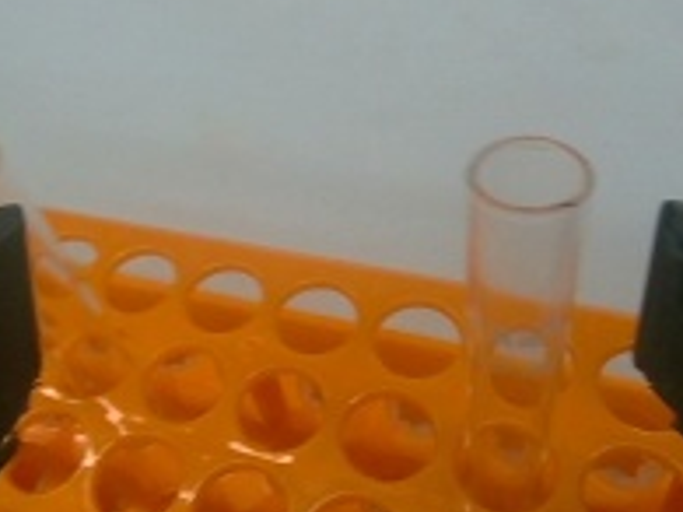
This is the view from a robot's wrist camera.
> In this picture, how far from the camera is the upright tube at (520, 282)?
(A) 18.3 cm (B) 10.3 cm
(B)
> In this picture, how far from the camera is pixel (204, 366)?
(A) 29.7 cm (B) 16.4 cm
(B)
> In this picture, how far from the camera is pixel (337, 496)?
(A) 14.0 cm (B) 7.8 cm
(A)
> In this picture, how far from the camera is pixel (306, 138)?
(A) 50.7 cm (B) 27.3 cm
(B)
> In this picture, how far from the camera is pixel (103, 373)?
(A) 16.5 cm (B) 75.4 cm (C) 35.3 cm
(A)
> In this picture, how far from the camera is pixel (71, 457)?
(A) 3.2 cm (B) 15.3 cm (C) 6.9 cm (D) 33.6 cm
(B)
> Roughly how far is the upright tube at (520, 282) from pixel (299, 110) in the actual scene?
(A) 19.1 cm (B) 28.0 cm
(A)
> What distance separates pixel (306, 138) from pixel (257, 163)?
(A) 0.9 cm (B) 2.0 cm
(B)
